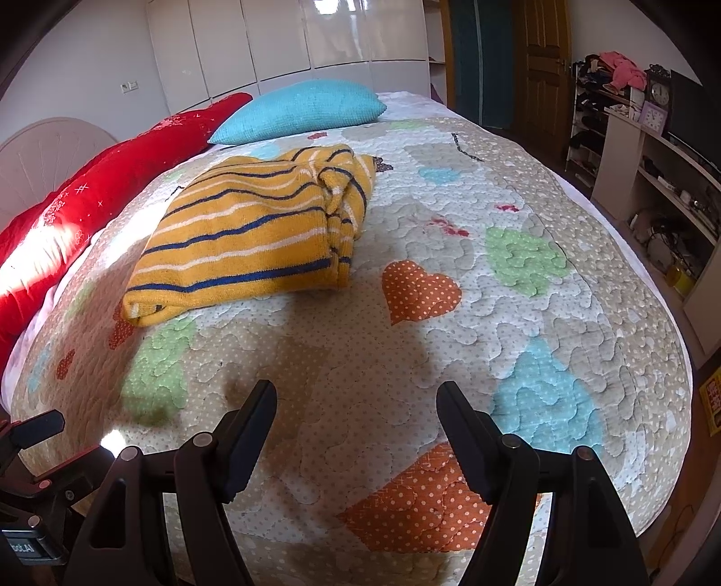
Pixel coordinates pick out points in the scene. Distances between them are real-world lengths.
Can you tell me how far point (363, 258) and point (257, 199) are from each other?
96mm

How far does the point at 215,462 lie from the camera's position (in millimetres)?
62

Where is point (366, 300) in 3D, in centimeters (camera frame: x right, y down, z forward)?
(0.7, -0.7, 18.8)

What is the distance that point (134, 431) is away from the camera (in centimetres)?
13.6

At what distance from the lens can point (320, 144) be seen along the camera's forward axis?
45.2 cm

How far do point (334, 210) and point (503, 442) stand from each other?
0.617 ft

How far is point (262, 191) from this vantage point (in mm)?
206

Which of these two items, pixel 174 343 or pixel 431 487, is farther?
pixel 174 343

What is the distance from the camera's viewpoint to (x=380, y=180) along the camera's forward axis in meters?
0.315

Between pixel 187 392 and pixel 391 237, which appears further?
pixel 391 237

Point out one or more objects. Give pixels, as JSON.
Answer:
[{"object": "wooden door", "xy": [541, 68]}]

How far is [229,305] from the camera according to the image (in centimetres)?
20.3

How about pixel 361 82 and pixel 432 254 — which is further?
pixel 361 82

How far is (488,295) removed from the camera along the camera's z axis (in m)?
0.177

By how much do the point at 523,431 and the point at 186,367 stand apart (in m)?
0.217

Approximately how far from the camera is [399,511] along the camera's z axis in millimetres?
105

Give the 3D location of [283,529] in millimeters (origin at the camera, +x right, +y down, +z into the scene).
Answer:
(-37, 112, 105)

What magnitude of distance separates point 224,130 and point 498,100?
3121 mm
